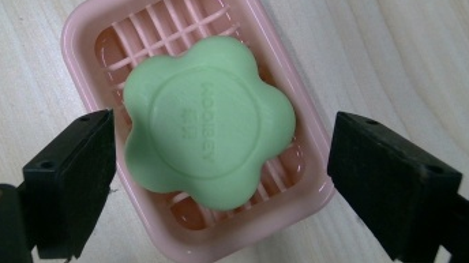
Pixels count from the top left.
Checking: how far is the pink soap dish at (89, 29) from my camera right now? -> 12.6 centimeters
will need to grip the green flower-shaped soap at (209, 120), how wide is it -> 5.9 centimeters
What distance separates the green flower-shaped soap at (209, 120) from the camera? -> 10.2 centimeters
